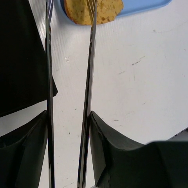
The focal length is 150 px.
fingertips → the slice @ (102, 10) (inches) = 6
